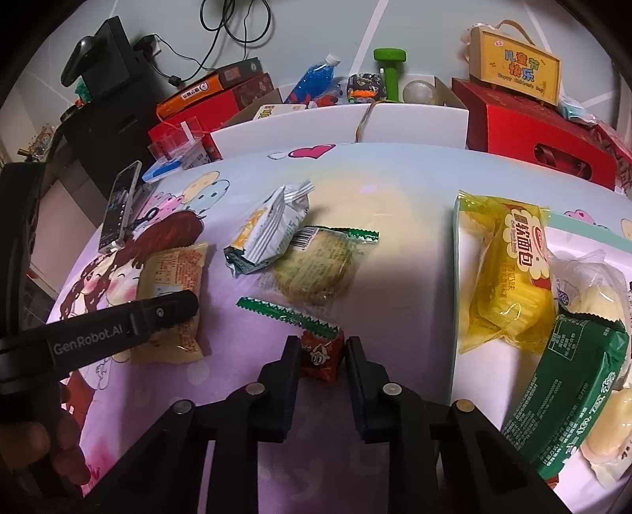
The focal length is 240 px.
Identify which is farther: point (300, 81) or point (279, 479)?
point (300, 81)

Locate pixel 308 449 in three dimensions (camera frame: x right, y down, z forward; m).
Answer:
(-0.006, 0.087, 0.102)

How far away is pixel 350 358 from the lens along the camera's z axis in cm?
10.0

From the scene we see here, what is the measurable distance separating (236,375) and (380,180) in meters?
0.199

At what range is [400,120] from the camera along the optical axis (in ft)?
0.838

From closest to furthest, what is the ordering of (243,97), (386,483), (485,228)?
(386,483) < (485,228) < (243,97)

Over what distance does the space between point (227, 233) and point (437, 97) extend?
1.258 ft

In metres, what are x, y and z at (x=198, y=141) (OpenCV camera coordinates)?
(-0.279, -0.316, 0.442)

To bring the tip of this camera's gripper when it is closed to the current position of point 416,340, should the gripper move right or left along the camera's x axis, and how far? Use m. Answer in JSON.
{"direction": "right", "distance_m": 0.052}

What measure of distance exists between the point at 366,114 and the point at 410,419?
325 mm

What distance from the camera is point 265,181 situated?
0.807 feet

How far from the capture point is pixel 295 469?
9.6 cm

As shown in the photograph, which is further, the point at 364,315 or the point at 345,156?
the point at 345,156

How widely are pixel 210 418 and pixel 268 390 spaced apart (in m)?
0.023

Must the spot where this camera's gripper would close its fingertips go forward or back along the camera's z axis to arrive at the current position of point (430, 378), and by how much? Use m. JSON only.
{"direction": "back", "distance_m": 0.019}

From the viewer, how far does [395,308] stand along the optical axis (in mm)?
138

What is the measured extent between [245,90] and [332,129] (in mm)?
299

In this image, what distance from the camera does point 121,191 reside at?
291 mm

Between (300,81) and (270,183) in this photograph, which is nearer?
(270,183)

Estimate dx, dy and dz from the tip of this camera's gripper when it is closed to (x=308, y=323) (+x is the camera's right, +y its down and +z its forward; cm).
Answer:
(-0.8, -1.1, 0.9)

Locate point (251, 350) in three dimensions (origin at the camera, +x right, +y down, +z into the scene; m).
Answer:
(-0.042, 0.044, 0.141)

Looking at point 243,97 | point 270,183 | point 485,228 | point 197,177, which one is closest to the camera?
point 485,228

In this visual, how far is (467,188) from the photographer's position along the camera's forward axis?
185 mm

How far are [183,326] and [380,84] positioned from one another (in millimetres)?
558

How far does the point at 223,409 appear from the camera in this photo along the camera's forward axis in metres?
0.065

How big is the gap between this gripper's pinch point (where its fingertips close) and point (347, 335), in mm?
16

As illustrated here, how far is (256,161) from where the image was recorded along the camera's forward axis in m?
0.283
